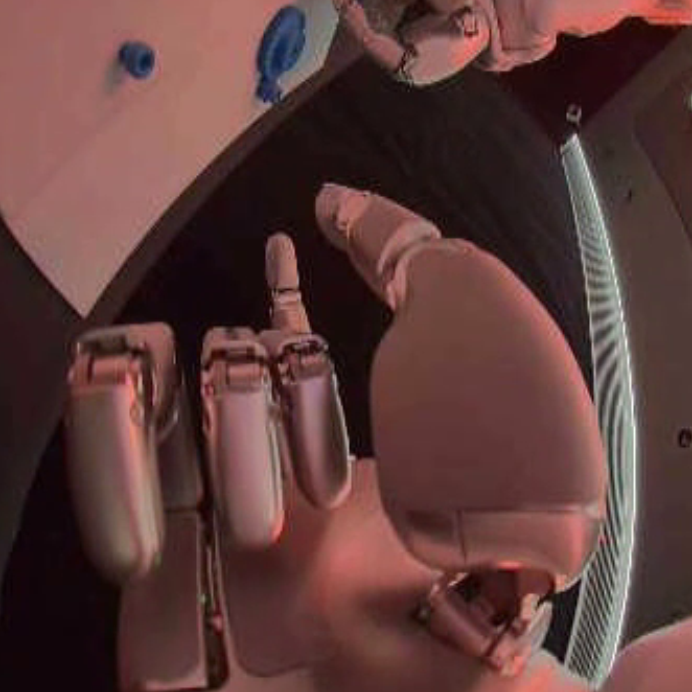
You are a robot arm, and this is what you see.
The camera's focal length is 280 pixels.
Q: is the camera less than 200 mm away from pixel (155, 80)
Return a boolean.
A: True
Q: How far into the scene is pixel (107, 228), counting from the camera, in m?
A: 0.149 m.
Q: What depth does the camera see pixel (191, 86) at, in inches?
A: 5.7 in.
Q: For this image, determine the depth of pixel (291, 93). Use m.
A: 0.322 m.
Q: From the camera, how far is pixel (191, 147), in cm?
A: 19.2 cm.
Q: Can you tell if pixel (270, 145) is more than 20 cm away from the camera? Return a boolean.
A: True
